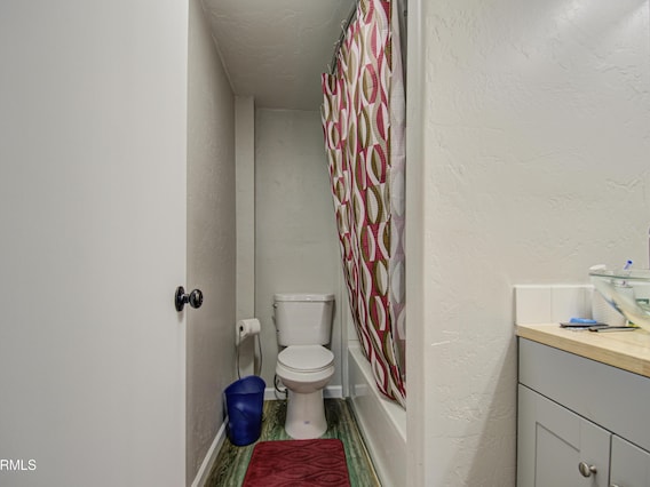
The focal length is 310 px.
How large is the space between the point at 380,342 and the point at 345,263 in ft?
2.08

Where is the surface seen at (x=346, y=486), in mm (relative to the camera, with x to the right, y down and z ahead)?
(99, 1143, 1463)

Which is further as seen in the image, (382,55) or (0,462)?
(382,55)

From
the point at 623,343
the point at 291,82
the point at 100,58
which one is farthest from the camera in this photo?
the point at 291,82

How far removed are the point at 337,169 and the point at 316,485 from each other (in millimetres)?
1632

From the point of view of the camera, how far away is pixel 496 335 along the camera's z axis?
0.85 m

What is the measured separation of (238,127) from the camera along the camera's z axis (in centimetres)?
236

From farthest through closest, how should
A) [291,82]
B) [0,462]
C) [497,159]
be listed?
[291,82]
[497,159]
[0,462]

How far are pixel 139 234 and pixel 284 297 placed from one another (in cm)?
181

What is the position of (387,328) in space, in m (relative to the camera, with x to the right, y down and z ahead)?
(0.26, 0.35, 1.30)

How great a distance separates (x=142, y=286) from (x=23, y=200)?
0.96ft

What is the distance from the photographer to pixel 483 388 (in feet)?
2.78

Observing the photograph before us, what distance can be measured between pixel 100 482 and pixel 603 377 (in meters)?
0.93

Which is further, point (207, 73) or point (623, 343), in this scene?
point (207, 73)

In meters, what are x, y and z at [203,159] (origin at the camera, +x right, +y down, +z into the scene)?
(-0.61, -0.42, 1.55)

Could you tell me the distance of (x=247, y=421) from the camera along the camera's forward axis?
181 centimetres

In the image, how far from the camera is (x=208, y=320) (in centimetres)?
163

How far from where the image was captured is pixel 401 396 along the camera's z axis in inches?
51.4

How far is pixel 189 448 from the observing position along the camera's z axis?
1289mm

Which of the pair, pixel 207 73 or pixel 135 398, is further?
pixel 207 73

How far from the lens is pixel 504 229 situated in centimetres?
86

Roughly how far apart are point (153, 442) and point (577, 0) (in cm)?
155

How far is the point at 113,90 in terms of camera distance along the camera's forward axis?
0.49 m
